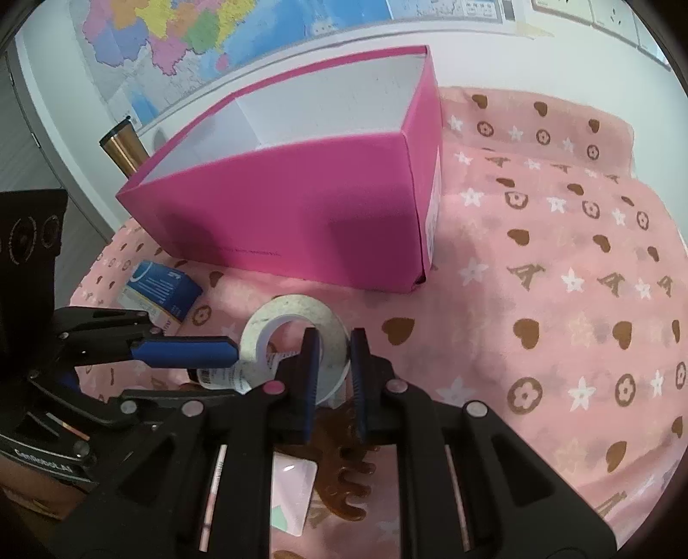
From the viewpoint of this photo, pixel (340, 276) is 6.7 in away.
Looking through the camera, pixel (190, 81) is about 13.6 in away.
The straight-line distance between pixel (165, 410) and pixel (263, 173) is 4.3 in.
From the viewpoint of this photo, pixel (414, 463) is 1.9 in away.
